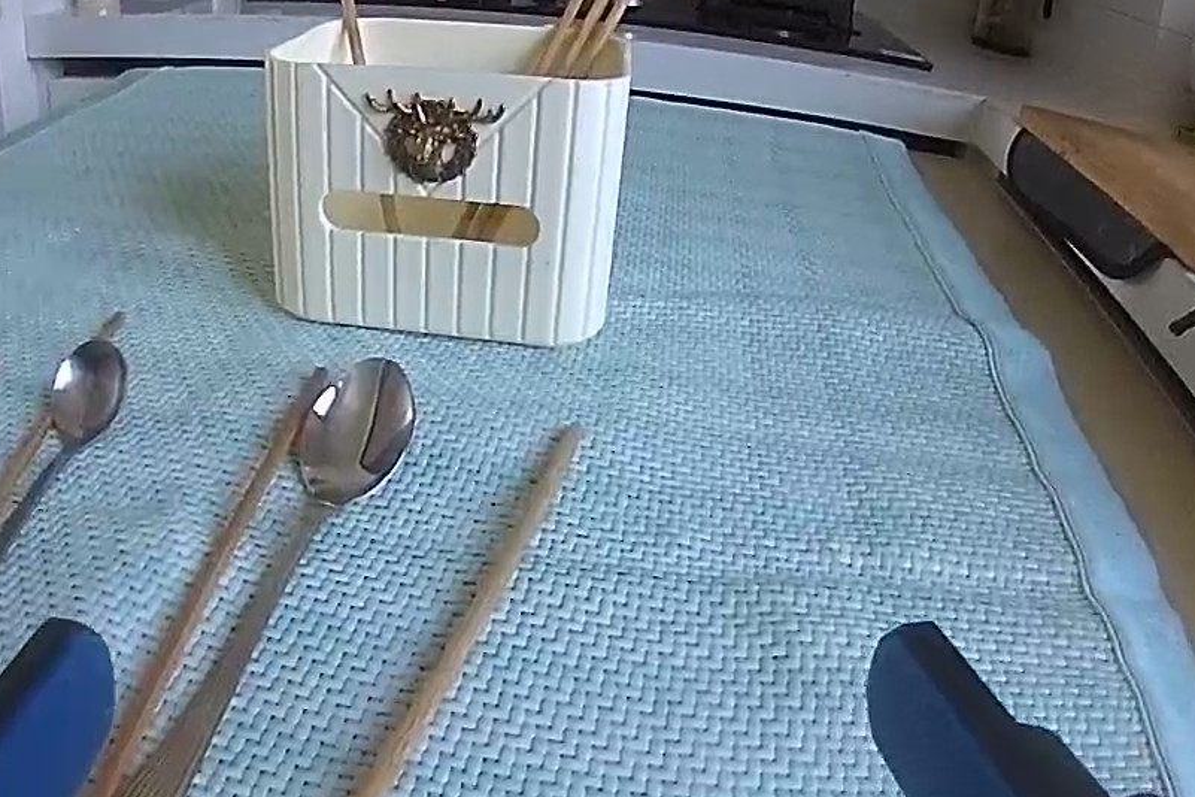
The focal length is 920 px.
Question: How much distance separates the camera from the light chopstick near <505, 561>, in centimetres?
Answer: 28.7 centimetres.

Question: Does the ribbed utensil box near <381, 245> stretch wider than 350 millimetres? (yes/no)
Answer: No.

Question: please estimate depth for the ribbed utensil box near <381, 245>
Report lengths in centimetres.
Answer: 40.3 centimetres.

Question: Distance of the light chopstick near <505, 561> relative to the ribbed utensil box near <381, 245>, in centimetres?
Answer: 17.1 centimetres.

